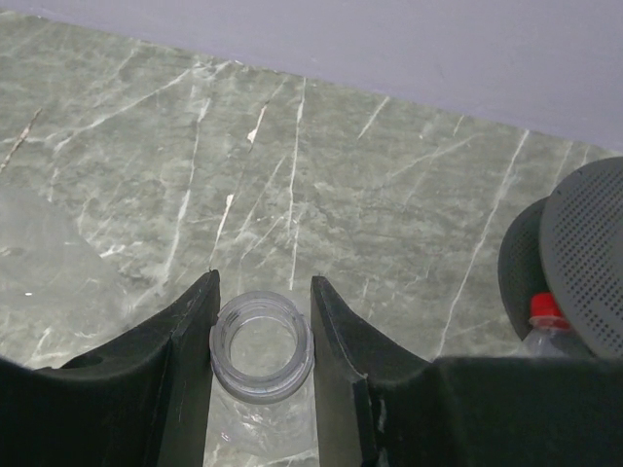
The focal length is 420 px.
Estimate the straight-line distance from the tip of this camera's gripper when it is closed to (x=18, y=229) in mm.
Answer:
132

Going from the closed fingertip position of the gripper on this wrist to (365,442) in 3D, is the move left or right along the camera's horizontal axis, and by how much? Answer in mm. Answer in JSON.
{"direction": "right", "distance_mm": 23}

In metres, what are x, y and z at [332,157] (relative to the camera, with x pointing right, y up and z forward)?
(0.020, 0.076, 0.424)

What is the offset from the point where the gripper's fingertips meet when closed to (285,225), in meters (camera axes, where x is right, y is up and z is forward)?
(-0.008, 0.026, 0.241)

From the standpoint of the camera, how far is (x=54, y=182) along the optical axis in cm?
38.3

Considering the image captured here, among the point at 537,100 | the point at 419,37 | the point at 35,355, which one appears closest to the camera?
the point at 35,355

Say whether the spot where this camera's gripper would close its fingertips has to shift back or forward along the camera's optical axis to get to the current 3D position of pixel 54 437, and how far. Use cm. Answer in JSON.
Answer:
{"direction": "back", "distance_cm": 10.2}

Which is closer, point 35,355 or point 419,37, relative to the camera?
point 35,355

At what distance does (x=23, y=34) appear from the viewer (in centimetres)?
44.9

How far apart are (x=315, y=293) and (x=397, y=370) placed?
0.180 feet

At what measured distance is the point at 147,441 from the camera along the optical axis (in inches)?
2.68

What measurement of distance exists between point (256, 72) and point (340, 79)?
3.60 inches

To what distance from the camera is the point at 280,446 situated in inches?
12.49

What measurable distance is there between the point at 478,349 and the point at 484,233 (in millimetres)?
109

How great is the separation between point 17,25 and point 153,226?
0.310 m

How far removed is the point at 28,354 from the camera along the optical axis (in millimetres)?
323

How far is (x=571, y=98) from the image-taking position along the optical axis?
420 mm

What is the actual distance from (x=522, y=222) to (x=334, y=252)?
0.182 m

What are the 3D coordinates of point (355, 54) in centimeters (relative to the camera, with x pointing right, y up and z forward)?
(4.4, 18.1, 42.9)

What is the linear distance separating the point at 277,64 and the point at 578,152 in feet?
1.079

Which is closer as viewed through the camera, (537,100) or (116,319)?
(116,319)

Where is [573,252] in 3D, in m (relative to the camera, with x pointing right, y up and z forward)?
(0.198, -0.014, 0.333)

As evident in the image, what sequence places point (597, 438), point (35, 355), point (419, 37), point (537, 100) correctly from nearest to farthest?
point (597, 438) → point (35, 355) → point (419, 37) → point (537, 100)

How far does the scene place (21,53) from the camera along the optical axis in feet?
1.441

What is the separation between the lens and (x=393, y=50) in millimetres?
414

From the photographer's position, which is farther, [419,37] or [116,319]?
[419,37]

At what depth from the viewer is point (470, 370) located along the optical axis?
0.034 m
